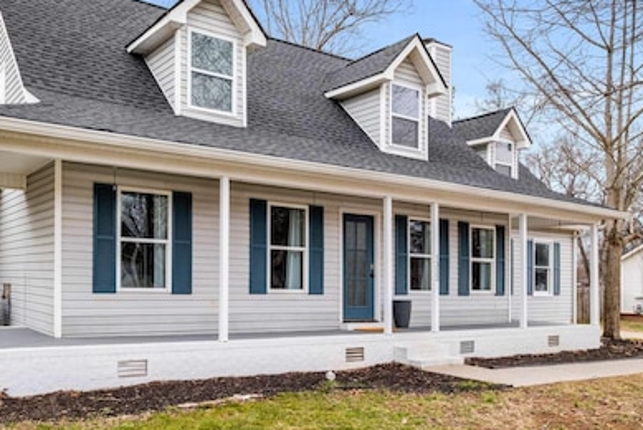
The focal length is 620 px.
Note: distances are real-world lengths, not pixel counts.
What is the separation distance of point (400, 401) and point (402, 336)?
294 cm

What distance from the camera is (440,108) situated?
54.4 feet

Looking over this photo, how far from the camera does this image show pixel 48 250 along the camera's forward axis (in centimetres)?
820

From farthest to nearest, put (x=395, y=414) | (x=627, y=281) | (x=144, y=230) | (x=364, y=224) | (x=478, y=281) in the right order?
(x=627, y=281)
(x=478, y=281)
(x=364, y=224)
(x=144, y=230)
(x=395, y=414)

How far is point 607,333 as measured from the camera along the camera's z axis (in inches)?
612

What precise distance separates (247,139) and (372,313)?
4355 mm

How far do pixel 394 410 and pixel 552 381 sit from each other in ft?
11.4

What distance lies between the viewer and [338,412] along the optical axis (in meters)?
6.51

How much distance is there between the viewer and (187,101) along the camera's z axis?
378 inches

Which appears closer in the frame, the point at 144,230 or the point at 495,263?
the point at 144,230

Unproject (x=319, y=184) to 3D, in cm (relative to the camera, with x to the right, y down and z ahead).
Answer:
(-5, -45, 941)

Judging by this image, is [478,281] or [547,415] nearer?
[547,415]

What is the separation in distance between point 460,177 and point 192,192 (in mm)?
5512

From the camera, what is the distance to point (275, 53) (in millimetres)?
13737

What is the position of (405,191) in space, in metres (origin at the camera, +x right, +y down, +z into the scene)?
(1.36, -0.38, 10.52)

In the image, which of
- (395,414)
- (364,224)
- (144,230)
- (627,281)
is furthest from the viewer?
(627,281)

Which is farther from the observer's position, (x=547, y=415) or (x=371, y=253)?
(x=371, y=253)

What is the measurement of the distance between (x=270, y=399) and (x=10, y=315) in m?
5.44

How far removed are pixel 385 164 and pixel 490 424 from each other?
18.2 ft

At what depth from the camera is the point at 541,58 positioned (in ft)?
47.9

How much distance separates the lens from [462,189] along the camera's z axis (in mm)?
11027

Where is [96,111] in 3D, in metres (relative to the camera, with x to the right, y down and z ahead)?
(-3.01, -1.39, 8.02)

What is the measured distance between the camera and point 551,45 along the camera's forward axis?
42.0 feet
